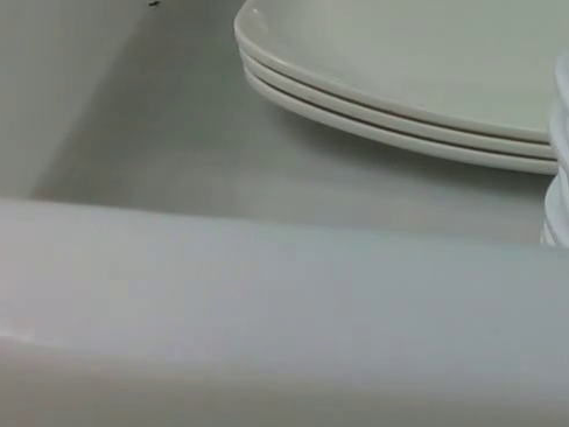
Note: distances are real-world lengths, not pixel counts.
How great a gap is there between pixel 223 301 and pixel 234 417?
0.050 feet

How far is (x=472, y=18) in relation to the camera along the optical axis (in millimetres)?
509

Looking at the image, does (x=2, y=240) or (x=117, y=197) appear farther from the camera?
(x=117, y=197)

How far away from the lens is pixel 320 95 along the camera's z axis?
413mm

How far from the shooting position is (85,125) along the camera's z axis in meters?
0.47

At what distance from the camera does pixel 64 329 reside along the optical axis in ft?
0.48

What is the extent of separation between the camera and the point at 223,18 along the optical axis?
1.782 feet

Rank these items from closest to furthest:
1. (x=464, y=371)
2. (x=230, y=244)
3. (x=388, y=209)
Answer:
(x=464, y=371) < (x=230, y=244) < (x=388, y=209)

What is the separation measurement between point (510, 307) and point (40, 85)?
32.9cm

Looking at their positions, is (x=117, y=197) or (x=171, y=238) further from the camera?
(x=117, y=197)

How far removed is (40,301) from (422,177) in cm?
28.9

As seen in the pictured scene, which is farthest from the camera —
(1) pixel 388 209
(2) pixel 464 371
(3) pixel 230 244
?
(1) pixel 388 209

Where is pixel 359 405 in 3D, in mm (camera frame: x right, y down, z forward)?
(10, 25, 137)

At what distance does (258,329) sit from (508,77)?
347 millimetres

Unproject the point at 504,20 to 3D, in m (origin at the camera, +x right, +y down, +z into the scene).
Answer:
(0.107, -0.095, 0.507)

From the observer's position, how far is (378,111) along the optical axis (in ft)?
1.32

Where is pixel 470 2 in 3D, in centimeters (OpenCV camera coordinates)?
(9.3, -10.7, 52.2)

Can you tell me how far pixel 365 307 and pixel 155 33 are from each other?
40.6cm

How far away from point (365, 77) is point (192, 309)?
1.078ft

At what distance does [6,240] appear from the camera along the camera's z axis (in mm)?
159

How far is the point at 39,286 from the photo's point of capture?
0.15m

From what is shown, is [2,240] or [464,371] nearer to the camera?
[464,371]

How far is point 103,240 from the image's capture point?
0.16 meters
